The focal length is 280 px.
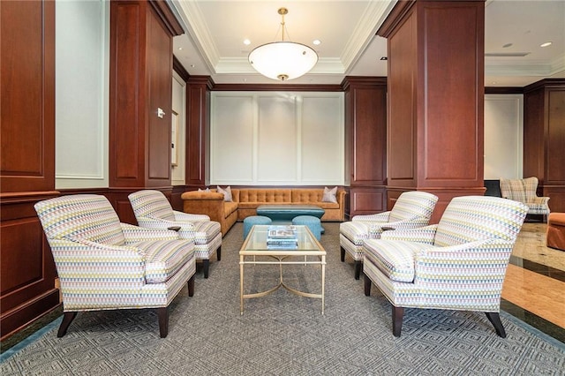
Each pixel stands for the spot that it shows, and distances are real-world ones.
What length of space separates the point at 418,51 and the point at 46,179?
12.9 ft

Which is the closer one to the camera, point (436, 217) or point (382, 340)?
point (382, 340)

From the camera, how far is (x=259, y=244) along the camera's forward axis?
232 cm

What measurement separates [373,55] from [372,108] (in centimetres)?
144

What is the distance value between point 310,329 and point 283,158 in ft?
18.3

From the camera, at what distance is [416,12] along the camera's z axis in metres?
3.34

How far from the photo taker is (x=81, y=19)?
285 centimetres

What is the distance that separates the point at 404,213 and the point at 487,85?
6.13 m

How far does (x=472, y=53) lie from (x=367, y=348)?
350 centimetres

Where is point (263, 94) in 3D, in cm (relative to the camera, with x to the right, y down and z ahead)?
(-48, -239, 707)

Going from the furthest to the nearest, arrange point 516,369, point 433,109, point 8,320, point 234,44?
point 234,44, point 433,109, point 8,320, point 516,369

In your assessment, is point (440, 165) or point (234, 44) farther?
point (234, 44)

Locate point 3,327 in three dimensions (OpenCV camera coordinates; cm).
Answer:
(-172, 86, 171)

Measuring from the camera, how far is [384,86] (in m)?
6.41

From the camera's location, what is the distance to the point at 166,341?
1.72m

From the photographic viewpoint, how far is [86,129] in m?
2.96

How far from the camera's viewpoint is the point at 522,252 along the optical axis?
154 inches

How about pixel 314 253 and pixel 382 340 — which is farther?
pixel 314 253

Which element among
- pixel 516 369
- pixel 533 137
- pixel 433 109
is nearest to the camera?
pixel 516 369

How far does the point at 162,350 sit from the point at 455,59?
4.05 metres

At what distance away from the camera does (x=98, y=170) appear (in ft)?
10.4

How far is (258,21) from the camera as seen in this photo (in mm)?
4562

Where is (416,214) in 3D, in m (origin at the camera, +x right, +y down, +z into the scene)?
(1.32, 0.27, 2.75)
